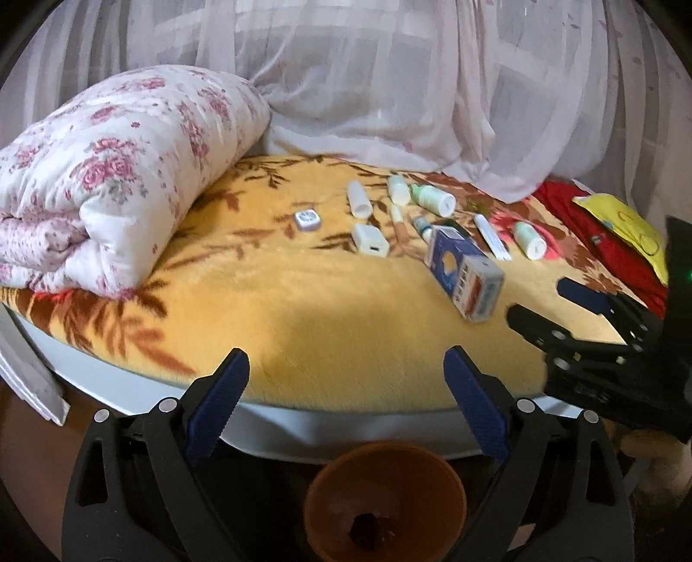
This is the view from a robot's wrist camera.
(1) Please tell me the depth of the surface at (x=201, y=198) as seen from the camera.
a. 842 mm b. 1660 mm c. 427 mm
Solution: c
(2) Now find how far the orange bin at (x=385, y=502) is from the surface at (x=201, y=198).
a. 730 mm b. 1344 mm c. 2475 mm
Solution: a
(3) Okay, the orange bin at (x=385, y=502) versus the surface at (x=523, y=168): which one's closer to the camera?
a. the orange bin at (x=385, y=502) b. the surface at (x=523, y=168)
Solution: a
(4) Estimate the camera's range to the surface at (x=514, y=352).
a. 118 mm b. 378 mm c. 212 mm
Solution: c
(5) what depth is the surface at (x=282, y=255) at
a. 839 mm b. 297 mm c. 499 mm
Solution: b
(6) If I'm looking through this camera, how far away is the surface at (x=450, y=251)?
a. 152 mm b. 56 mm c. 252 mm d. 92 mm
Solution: c
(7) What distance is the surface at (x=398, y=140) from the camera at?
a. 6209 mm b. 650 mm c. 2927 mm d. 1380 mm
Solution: b
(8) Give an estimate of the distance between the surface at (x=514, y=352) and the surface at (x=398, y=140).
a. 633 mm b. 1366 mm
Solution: a
